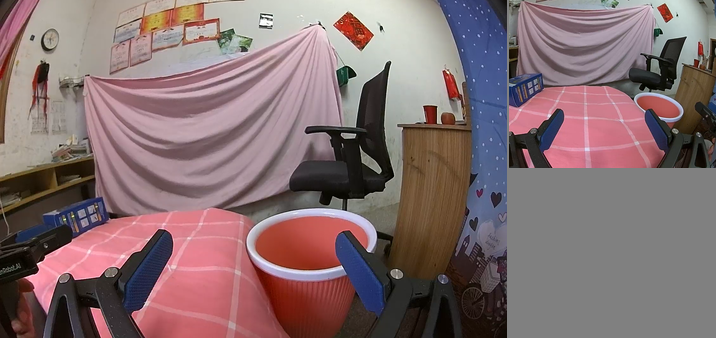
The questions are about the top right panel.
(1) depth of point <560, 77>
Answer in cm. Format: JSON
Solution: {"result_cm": 105.2}
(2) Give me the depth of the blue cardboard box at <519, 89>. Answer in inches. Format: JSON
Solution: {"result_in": 8.3}
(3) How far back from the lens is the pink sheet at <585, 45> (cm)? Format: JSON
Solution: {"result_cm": 103.1}
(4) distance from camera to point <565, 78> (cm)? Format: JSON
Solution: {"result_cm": 107.7}
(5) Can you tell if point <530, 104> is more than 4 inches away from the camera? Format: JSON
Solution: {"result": true}
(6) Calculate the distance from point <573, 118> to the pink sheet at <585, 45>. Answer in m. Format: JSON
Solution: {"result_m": 0.972}
